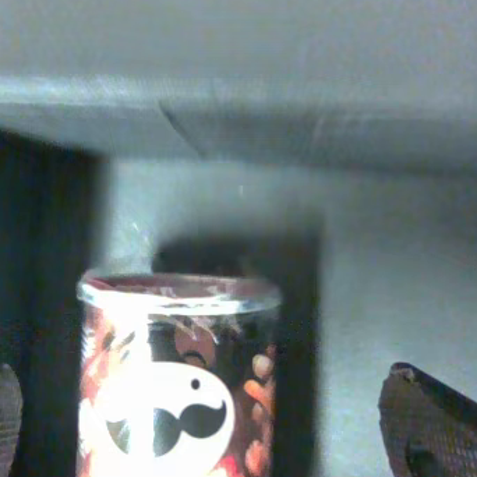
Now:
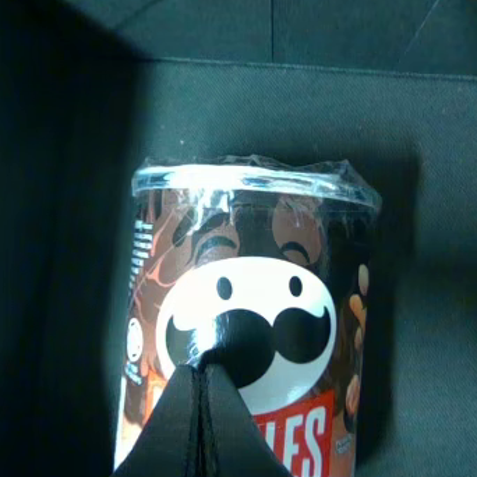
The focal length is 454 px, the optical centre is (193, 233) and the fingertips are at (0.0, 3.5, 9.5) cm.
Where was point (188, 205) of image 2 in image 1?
[111, 324]
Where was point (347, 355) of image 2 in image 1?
[244, 428]
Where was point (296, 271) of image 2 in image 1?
[195, 373]
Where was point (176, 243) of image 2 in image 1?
[106, 349]
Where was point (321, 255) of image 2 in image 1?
[215, 358]
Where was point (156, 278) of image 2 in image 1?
[94, 375]
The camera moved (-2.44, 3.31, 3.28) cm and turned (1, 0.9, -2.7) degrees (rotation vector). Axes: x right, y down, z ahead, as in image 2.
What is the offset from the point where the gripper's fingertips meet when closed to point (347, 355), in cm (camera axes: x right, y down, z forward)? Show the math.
Same point in image 1: (244, 428)
Lens distortion: small
Corrected for the turn = (244, 428) rotated by (-1, -0.9, 2.7) degrees = (228, 439)
Disparity in x = 228 - 347 = -119 px
Pixels from centre = 228 - 193 = 35 px
Depth = (focal length · move right - pixels from centre · move ahead) / disparity = (454 · (-2.44) - 35 · 3.28) / (-119) = (-1107.76 - 114.8) / (-119) = -1222.56 / (-119) = 10.3 cm
Right of the camera = (x - centre x) · depth / focal length = (347 - 193) · 10.3 / 454 = 3.5 cm
Down from the camera = (y - centre y) · depth / focal length = (355 - 233) · 10.3 / 454 = 2.8 cm
Offset = (right, down, depth) - fingertips = (3.5, 2.8, 10.3) - (0.0, 3.5, 9.5) = (3.5, -0.7, 0.8) cm
Between the fingers? maybe
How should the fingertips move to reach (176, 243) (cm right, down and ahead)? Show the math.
Same point in image 1: (106, 349)
Lens distortion: small
Corrected for the turn = (106, 349) rotated by (-1, -0.9, 2.7) degrees = (93, 353)
Disparity in y = 353 - 243 = 110 px
Pixels from centre = 353 - 233 = 120 px
Depth = (focal length · move down - pixels from centre · move ahead) / disparity = (454 · 3.31 - 120 · 3.28) / 110 = (1502.74 - 393.6) / 110 = 1109.14 / 110 = 10.1 cm
Right of the camera = (x - centre x) · depth / focal length = (176 - 193) · 10.1 / 454 = -0.4 cm
Down from the camera = (y - centre y) · depth / focal length = (243 - 233) · 10.1 / 454 = 0.2 cm
Offset = (right, down, depth) - fingertips = (-0.4, 0.2, 10.1) - (0.0, 3.5, 9.5) = (-0.4, -3.3, 0.6) cm
Between the fingers? no
